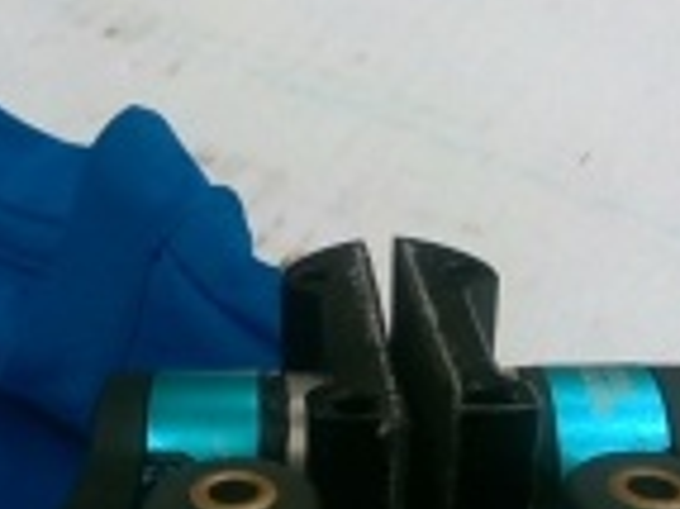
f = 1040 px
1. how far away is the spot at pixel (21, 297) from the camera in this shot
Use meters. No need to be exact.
0.17 meters.
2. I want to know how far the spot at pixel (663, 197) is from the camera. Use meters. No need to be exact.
0.26 meters.
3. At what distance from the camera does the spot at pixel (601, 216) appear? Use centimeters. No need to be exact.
26 centimeters.
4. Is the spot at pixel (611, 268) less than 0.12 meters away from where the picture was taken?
No.
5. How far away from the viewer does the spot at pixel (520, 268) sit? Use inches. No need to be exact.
10 inches.
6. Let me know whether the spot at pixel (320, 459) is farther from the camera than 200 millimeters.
No.
